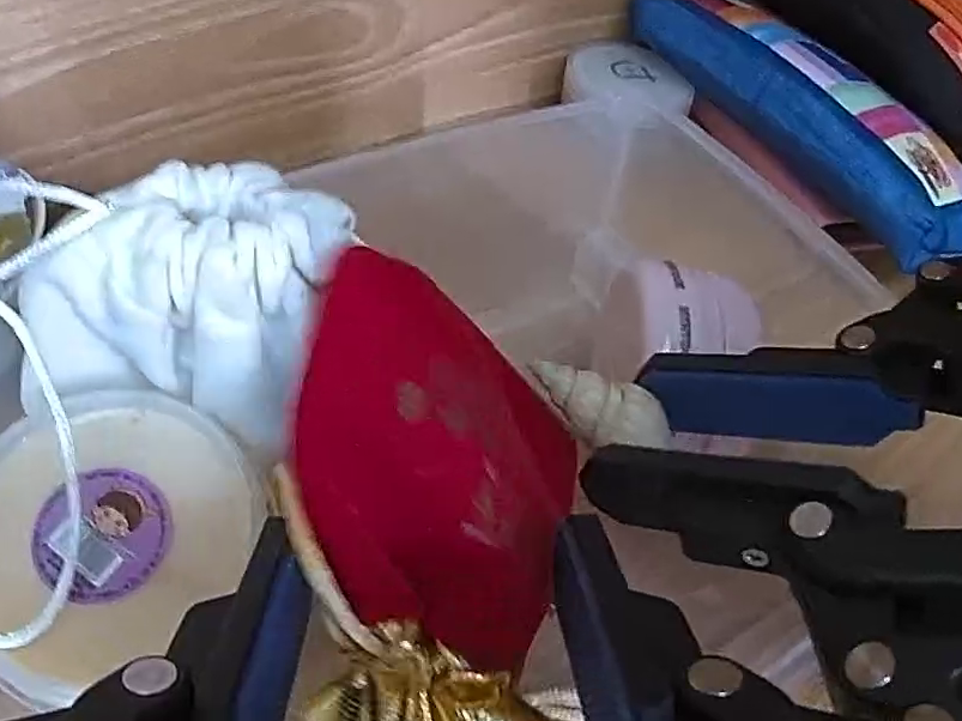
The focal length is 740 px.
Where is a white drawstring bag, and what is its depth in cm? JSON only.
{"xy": [186, 294], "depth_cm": 12.9}
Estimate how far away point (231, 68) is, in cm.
26.6
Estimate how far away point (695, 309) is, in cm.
16.9
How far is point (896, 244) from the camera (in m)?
0.243
